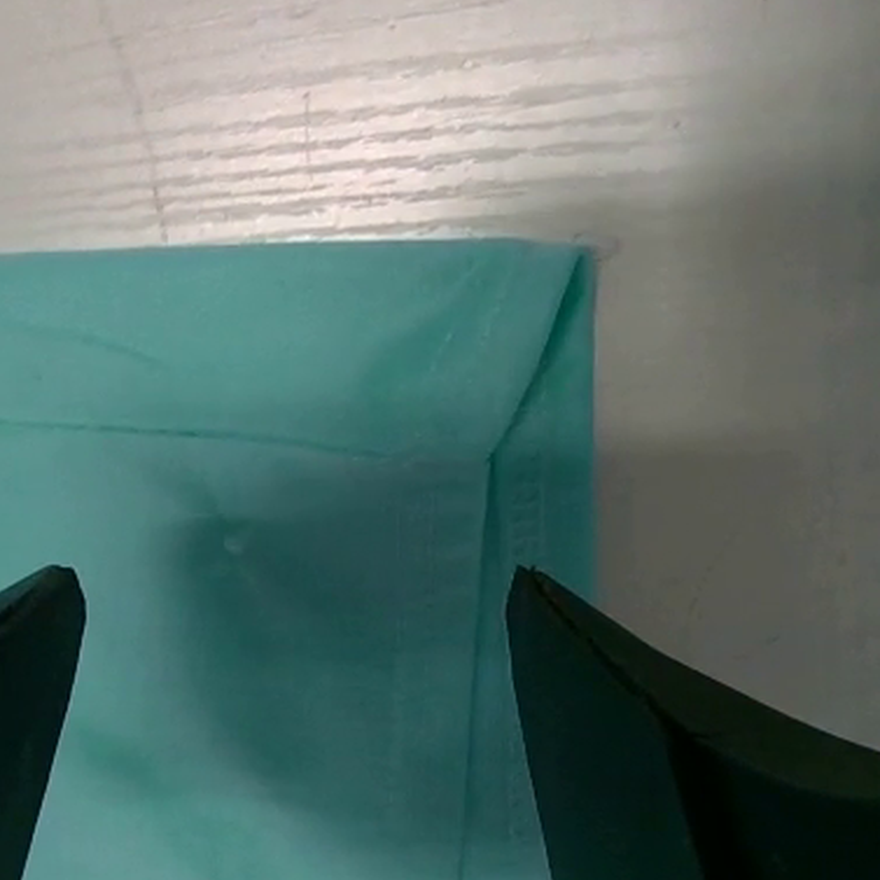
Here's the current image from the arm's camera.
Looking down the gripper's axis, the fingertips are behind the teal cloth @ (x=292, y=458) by 34 mm.
